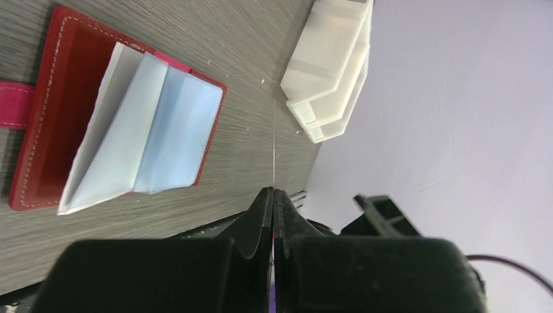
What's the depth to the spot at column 158, row 77? Tell me briefly.
Looks like 179 mm.

Determine whether the spot at column 250, row 115 or the spot at column 389, row 86 is closer to the camera. Answer in a sentence.
The spot at column 250, row 115 is in front.

At what distance from the camera does the spot at column 60, row 51 appear? Answer in a sentence.
It's 135 mm away.

Kindly provide the distance between the spot at column 522, row 225 and the spot at column 389, row 86. Tell me briefly.
493 mm or so.

What depth does the camera see the spot at column 522, row 225 at? Answer in a sentence.
The spot at column 522, row 225 sits about 707 mm away.

How far off is the spot at column 286, row 185 from whoever took this picture? Answer in a sentence.
The depth is 651 mm.

For the log: distance between the spot at column 302, row 75 and the spot at column 250, row 115? Answer in a sentence.
It comes to 96 mm.

